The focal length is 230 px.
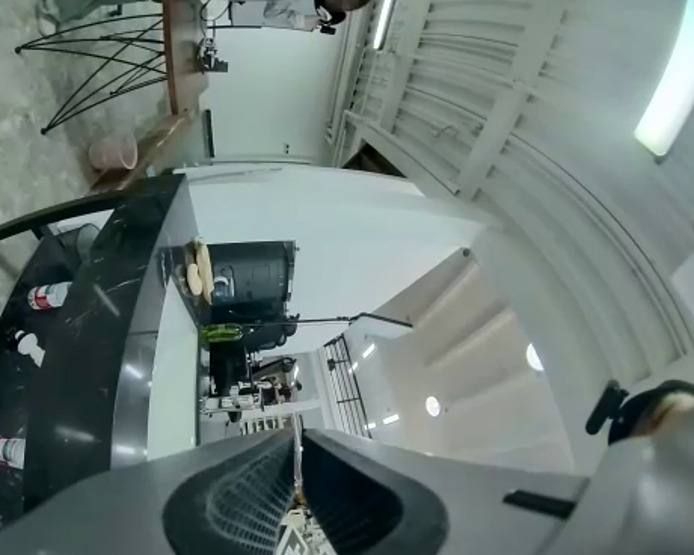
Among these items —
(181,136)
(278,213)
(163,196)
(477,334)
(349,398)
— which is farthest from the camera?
(349,398)

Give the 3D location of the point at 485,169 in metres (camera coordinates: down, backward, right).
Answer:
(-0.968, -1.901, 1.230)

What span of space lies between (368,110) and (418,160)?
5.951ft

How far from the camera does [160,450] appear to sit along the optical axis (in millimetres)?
220

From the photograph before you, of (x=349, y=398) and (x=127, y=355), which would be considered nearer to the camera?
(x=127, y=355)

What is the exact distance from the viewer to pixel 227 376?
1.523 metres

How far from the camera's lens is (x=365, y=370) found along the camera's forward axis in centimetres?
662.3

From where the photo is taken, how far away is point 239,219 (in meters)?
1.098

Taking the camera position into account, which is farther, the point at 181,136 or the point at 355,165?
the point at 355,165

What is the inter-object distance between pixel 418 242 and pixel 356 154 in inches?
106.27

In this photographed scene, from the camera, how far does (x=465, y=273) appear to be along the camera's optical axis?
18.031ft

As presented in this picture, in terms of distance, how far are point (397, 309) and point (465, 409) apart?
11.162ft

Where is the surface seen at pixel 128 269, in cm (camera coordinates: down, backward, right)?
(-2.9, -26.8, -34.6)

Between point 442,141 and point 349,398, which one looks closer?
point 442,141

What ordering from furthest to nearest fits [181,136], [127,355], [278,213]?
[181,136], [278,213], [127,355]

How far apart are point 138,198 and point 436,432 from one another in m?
7.100

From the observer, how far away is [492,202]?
6.334 feet

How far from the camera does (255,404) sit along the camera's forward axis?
0.577 m

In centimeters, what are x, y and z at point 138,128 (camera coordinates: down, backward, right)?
(-165.3, -157.0, -197.7)

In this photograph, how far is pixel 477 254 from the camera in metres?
1.816

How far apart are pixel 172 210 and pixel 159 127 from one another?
2496mm

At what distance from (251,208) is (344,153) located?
12.224ft

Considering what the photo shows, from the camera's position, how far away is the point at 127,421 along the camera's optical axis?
0.523 feet
